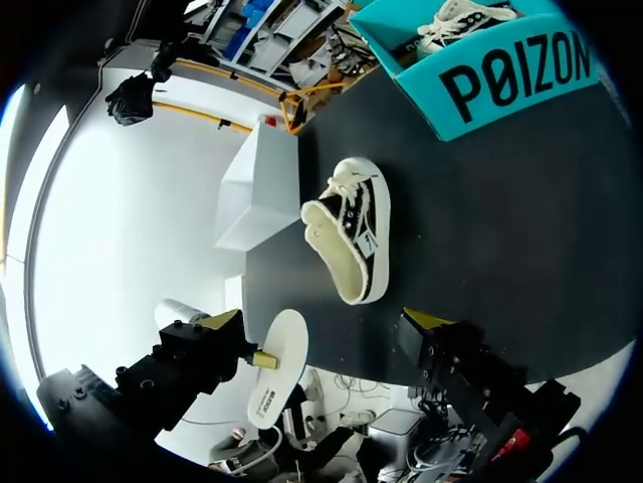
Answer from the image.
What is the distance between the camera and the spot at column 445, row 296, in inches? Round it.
10 inches
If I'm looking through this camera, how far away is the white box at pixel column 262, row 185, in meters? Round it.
0.49 meters
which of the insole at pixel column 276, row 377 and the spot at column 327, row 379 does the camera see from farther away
The spot at column 327, row 379
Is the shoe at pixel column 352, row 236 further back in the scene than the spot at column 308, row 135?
No
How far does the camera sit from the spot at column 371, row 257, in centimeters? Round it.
31 centimeters
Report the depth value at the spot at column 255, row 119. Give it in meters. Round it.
2.07 meters
